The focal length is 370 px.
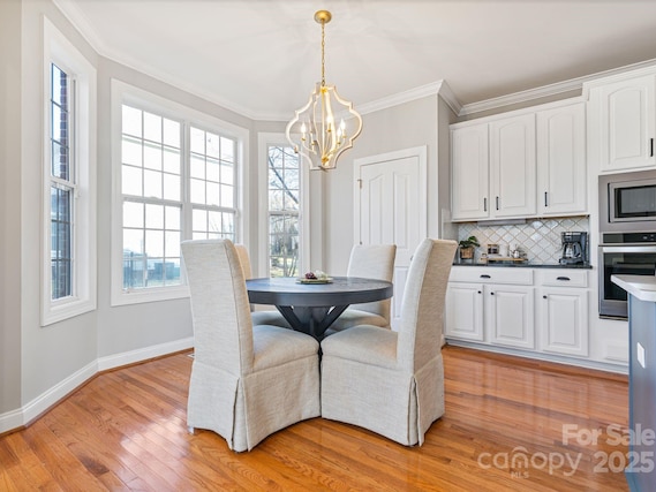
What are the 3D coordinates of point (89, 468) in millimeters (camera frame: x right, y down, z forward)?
(-1114, 1037, 1695)

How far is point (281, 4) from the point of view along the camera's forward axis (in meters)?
2.55

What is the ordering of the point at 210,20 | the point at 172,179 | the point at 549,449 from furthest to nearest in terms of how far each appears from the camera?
the point at 172,179 → the point at 210,20 → the point at 549,449

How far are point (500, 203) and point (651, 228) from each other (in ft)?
3.89

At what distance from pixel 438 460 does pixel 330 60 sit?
312 centimetres

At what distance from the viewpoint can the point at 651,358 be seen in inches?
48.6

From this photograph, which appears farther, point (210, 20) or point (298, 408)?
point (210, 20)

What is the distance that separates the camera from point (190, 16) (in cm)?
266

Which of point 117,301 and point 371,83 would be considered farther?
point 371,83

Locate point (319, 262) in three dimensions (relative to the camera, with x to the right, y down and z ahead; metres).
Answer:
(-0.11, 0.20, 4.68)

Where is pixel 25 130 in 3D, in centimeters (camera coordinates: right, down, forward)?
(-178, -68, 212)

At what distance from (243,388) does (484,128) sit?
352cm

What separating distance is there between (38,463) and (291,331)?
1.39 m

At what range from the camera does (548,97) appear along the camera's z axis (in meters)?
3.96

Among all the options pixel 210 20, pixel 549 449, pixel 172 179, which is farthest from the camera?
pixel 172 179

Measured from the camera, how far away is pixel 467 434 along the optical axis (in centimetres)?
206

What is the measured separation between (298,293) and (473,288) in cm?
239

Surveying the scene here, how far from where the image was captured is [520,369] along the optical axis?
3.24m

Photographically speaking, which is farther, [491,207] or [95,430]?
[491,207]

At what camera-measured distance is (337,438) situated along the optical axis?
2.00 metres

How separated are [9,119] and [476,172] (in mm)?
3894

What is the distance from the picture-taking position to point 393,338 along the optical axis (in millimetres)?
2180

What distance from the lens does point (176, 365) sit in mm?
3216
